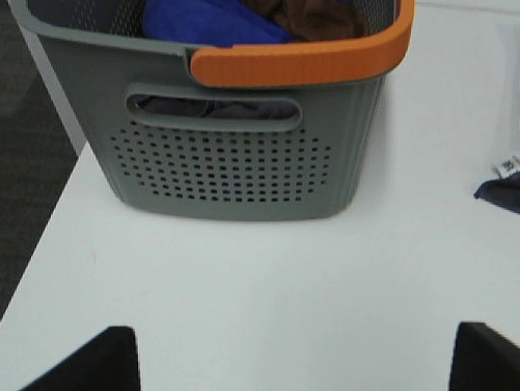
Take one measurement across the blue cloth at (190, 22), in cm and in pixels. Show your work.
Real size: about 13.2 cm
Opposite edges: (143, 22), (269, 22)
Size in pixels = 269 - 143 = 126 px
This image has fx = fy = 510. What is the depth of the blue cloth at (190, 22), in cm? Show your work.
Depth = focal length * real size / size in pixels = 510 * 13.2 / 126 = 53.4 cm
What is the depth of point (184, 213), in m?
0.464
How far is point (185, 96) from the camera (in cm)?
33.6
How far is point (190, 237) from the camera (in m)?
0.462
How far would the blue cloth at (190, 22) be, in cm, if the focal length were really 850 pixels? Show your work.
Depth = focal length * real size / size in pixels = 850 * 13.2 / 126 = 89.0 cm
